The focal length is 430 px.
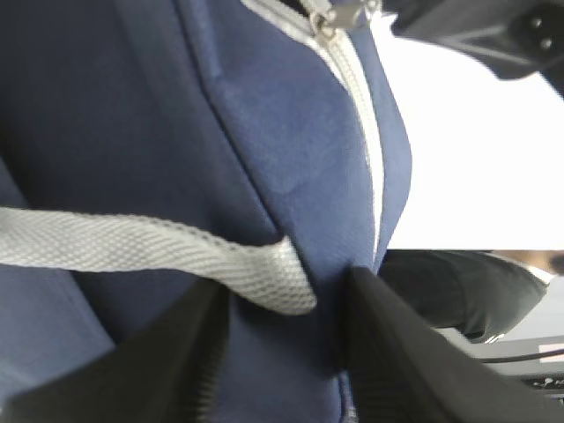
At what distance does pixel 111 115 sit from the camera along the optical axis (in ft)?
0.377

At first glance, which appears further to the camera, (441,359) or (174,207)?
(174,207)

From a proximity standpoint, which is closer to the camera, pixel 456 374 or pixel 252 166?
pixel 456 374

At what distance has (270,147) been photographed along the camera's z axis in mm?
102

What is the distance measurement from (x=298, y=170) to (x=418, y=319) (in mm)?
44

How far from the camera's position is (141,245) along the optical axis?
105 mm

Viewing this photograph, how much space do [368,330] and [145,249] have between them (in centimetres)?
5.5

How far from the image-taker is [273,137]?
10.3 centimetres

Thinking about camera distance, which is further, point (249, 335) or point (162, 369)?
point (249, 335)

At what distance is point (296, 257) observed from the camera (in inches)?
4.10

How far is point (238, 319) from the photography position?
0.377 feet

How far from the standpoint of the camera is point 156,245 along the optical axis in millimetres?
104

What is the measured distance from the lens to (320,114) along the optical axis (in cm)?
11.5

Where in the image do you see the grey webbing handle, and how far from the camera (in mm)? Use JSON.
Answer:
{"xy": [168, 251], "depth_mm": 104}

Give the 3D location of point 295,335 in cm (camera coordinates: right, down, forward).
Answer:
(0.3, 3.6, 11.2)

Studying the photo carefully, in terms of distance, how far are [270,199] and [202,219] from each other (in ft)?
0.071

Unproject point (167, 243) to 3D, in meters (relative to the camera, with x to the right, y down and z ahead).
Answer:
(-0.027, 0.011, 0.104)
